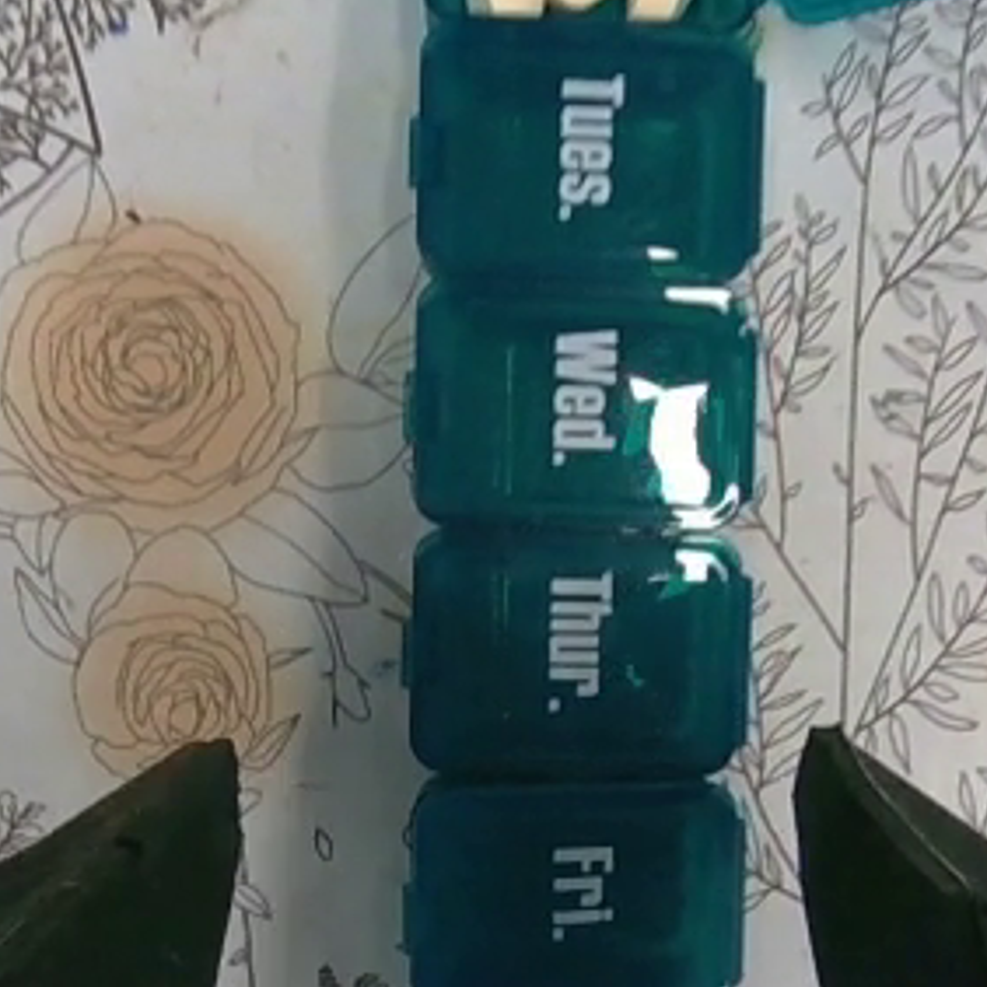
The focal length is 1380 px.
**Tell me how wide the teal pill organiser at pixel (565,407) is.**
2.5 centimetres or so.

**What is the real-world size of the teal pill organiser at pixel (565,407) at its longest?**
About 4.0 centimetres.

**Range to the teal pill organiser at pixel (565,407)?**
I'd estimate 15.7 centimetres.

